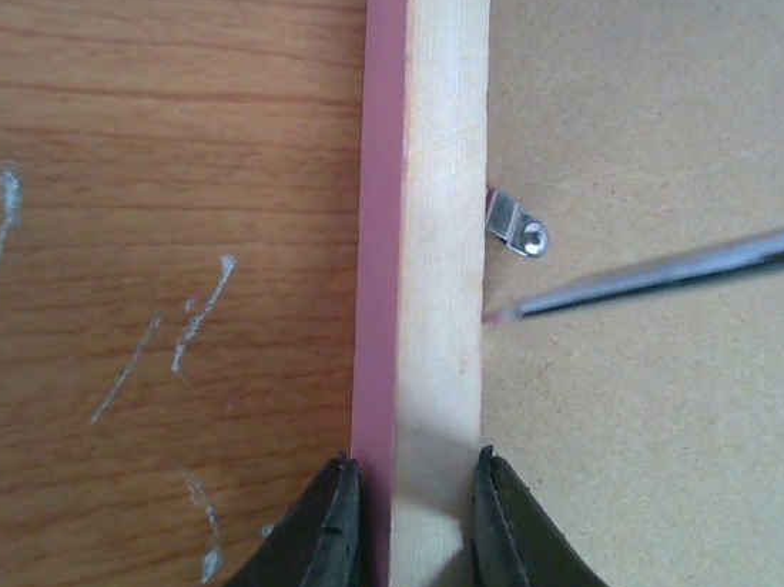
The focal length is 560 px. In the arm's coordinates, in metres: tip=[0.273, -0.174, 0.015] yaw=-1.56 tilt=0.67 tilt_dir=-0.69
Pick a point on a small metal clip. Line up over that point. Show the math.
Small metal clip: pixel (522, 231)
Going straight down, the gripper lands at: (413, 493)
Gap right in the image ≈ 0.023 m
Gap up in the image ≈ 0.046 m
Image right, in the arm's axes = (cos(yaw), sin(yaw)) = (cos(-1.56), sin(-1.56)) = (0.011, -1.000)
Image up, in the arm's axes = (-sin(yaw), cos(yaw)) = (1.000, 0.011)
Move = gap right × image right + gap up × image up = 0.023 × (0.011, -1.000) + 0.046 × (1.000, 0.011) = (0.046, -0.022) m
Target = tip + move = (0.273, -0.174) + (0.046, -0.022) = (0.319, -0.196) m
Length of the move = √(0.046² + (-0.022)²) = 0.051 m
Lined up already (within 0.02 m)? 0.051 ≥ 0.02, so no
